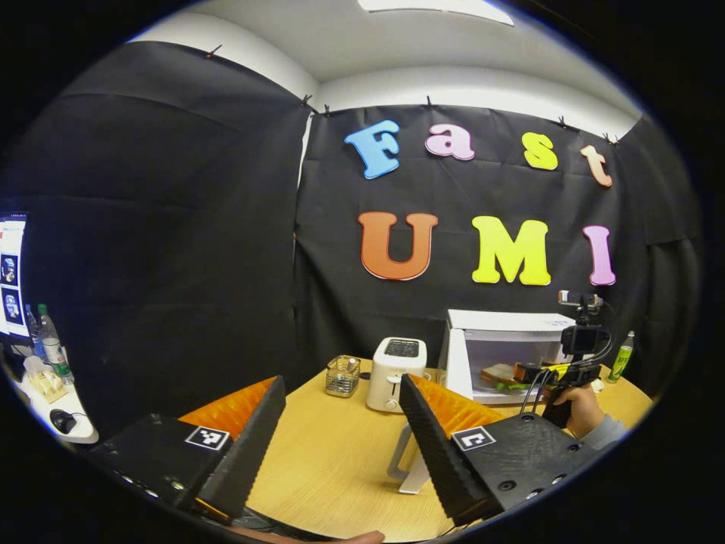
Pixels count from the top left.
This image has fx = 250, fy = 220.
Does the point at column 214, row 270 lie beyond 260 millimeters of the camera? Yes
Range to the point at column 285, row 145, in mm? Looks like 849 millimeters.
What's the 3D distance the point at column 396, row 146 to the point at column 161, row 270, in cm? Just about 102.5 centimeters.
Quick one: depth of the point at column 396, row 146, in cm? Around 92.0 centimeters.
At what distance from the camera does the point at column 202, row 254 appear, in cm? It's about 61.5 centimeters away.
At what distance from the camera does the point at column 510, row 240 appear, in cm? 78.1 centimeters or so.
